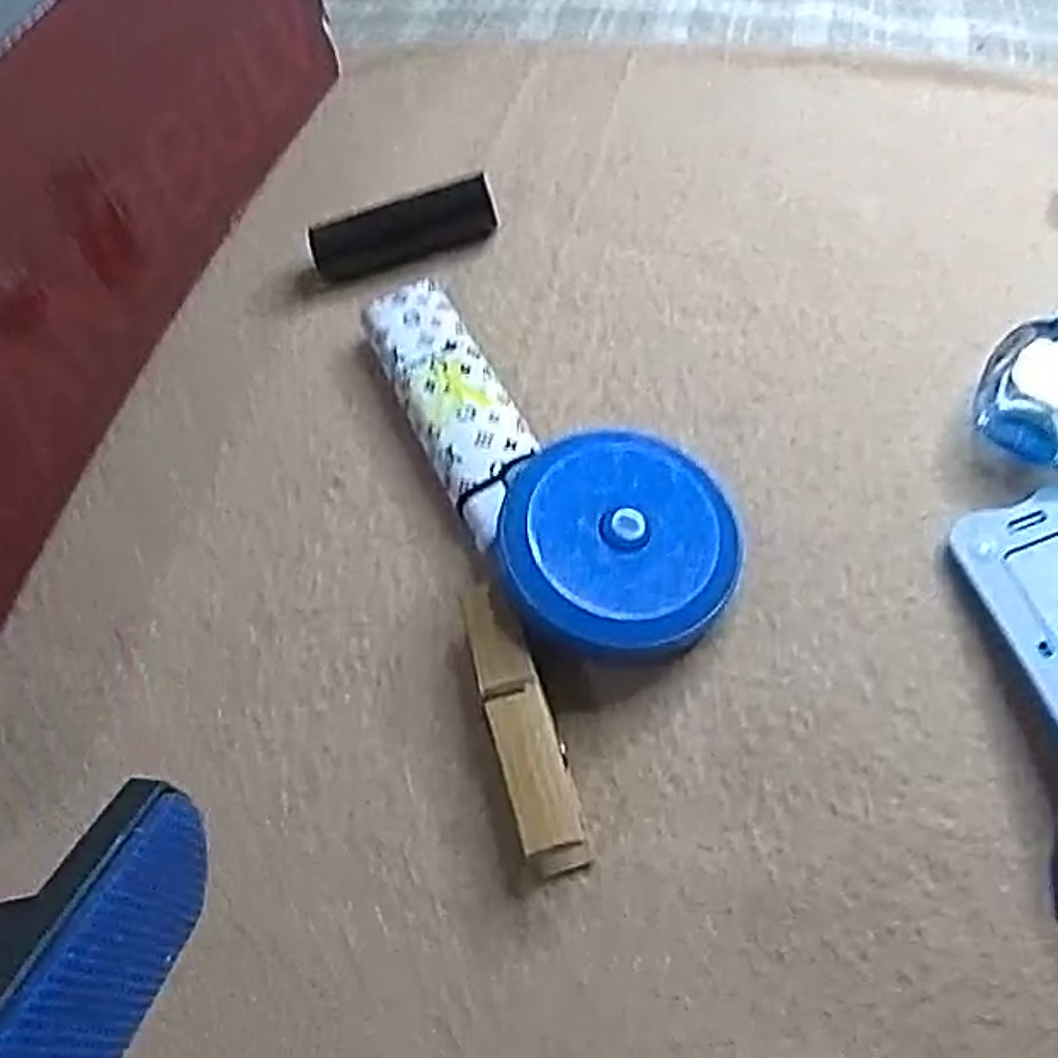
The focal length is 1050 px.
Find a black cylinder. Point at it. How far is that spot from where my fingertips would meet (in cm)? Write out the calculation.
Where the fingertips would meet: at (634, 780), depth: about 12.9 cm
Black cylinder: at (400, 227), depth: about 27.9 cm
Forward = object depth - fingertip depth = 27.9 - 12.9 = 15.0 cm
Right of the fingertips: about -6.3 cm
Down from the fingertips: about -11.0 cm
Straight-line distance = sqrt(forward^2 + right^2 + down^2) = sqrt(15.0^2 + (-6.3)^2 + (-11.0)^2) = 19.6 cm
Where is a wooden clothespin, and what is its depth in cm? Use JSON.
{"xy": [528, 750], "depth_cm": 19.6}
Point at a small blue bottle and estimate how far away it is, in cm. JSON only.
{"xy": [1046, 385], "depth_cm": 22.1}
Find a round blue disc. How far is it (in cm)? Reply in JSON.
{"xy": [616, 546], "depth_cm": 21.1}
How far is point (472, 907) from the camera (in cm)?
19.1
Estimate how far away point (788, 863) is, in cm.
18.9
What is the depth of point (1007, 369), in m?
0.228
